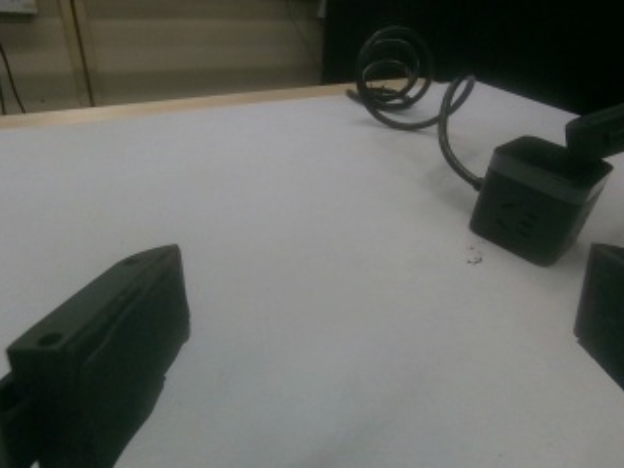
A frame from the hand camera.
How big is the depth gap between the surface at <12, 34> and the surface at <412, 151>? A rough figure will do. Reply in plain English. From the camera, the surface at <12, 34> is more distant than the surface at <412, 151> by 30 in.
